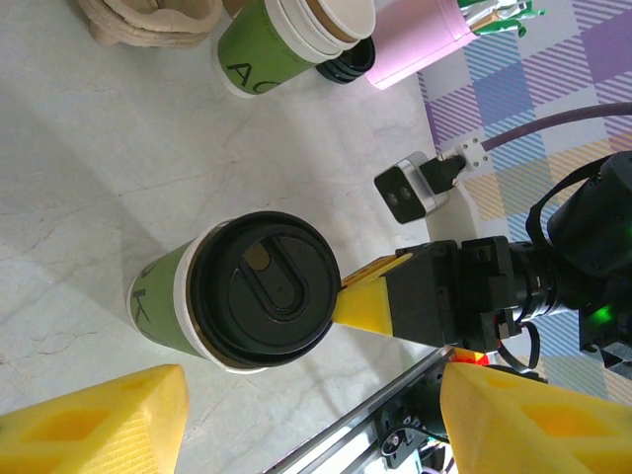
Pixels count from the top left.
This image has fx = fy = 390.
Input: Gust hitting the brown cup carrier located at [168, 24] on its outward-facing side: would it move right or left in the photo?
Output: right
Input: Picture this frame reflected across its vertical center line. On which side of the brown cup carrier, left or right, does the black lid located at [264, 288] land?
Output: left
Input: Trimming the picture strip by strip from its top, does the black lid survive longer than the brown cup carrier?
Output: yes
